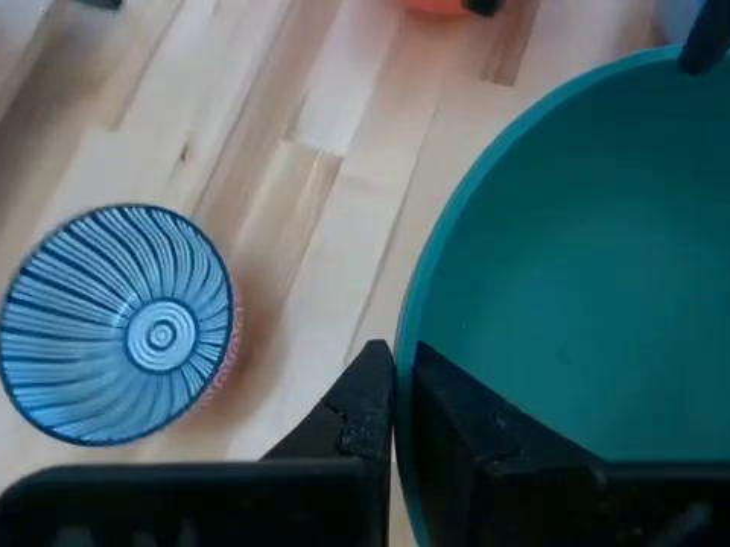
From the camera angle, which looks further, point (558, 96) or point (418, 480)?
point (558, 96)

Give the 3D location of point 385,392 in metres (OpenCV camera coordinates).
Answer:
(0.003, 0.019, 0.078)

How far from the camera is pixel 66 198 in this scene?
320mm

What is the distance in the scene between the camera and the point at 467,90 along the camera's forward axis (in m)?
0.322

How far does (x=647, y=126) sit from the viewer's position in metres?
0.129

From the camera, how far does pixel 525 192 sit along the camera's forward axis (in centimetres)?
13.1

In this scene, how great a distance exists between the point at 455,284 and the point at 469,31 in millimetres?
270

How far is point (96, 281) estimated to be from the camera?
0.887 ft

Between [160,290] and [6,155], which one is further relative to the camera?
[6,155]

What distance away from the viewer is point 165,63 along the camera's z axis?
1.129 ft

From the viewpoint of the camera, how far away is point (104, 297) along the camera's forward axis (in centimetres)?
27.6

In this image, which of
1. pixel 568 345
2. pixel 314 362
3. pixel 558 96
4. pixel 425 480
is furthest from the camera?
pixel 314 362

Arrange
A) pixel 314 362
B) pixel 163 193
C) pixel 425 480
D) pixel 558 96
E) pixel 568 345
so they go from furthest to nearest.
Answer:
pixel 163 193
pixel 314 362
pixel 568 345
pixel 558 96
pixel 425 480

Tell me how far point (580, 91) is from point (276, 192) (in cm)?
22.4

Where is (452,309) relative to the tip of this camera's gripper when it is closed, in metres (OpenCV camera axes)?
(0.015, -0.011, 0.019)

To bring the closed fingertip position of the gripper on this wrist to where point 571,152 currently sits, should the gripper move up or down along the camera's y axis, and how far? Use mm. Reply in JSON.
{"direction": "up", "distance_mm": 52}

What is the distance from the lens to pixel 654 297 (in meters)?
0.148

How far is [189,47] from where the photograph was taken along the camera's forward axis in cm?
34.6

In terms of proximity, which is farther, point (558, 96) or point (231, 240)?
point (231, 240)

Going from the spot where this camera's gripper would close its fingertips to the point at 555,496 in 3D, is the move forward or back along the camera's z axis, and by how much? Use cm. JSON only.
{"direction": "back", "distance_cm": 6.8}

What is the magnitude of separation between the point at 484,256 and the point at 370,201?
18.1cm

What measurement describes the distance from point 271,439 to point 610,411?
184 millimetres

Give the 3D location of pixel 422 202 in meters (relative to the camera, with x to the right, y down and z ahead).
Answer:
(0.035, -0.043, 0.303)

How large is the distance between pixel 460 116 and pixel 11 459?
13.39 inches

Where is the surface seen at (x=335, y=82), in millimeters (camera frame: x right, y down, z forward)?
(-20, -128, 331)

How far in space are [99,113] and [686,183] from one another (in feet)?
1.142

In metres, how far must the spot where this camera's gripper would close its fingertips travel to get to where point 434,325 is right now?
0.019
